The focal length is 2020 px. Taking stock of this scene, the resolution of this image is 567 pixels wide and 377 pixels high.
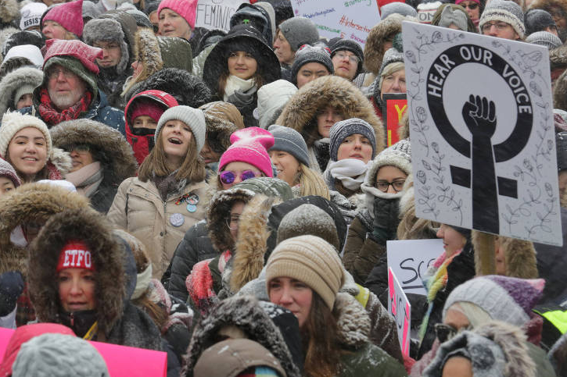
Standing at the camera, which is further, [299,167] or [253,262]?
[299,167]

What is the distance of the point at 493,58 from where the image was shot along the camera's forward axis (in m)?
8.19

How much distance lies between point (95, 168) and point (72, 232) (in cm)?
605

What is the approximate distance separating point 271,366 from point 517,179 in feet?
6.12

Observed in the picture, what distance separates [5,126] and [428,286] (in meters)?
5.37

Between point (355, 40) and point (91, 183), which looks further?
point (355, 40)

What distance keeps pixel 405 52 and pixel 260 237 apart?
1.87 metres

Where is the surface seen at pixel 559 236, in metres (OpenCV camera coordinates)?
(1.11, 0.19, 8.11)

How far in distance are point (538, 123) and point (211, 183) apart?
5.38 m

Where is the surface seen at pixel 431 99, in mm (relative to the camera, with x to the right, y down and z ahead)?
(620, -374, 8493)

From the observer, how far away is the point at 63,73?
1654cm

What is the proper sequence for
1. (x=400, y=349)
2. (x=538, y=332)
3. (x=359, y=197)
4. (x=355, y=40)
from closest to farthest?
(x=538, y=332)
(x=400, y=349)
(x=359, y=197)
(x=355, y=40)

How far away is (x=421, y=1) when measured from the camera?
86.3ft

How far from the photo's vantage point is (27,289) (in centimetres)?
920

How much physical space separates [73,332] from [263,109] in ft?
31.5

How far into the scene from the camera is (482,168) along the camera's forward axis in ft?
27.6

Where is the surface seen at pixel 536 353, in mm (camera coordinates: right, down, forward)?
(882, 579, 7072)

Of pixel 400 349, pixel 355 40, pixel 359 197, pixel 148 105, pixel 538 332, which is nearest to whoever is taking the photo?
pixel 538 332

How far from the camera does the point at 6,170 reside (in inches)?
490

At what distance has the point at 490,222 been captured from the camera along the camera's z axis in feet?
27.4

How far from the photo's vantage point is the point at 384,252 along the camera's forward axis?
12392 mm

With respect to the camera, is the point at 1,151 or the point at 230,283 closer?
the point at 230,283

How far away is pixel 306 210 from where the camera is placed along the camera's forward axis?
32.8 ft
